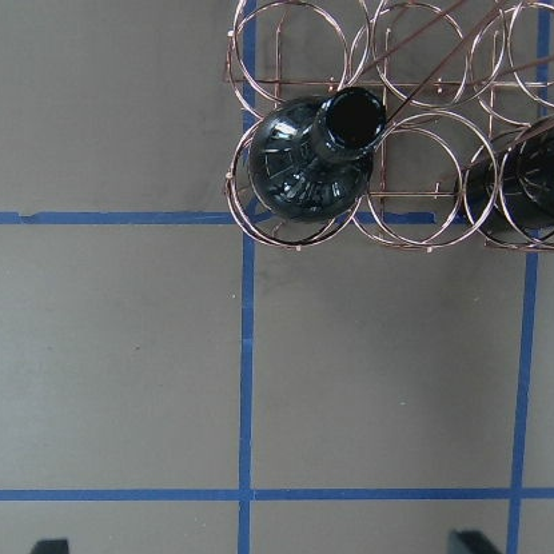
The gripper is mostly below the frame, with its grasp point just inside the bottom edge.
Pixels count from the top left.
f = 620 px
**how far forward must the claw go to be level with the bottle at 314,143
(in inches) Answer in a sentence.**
Along the tool axis, the bottle at 314,143 sits beyond the tool tip by 5.2 inches.

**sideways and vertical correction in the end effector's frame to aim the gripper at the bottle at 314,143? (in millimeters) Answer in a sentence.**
Aligning the claw with the bottle at 314,143 in the tool frame takes 35 millimeters to the right and 127 millimeters up.

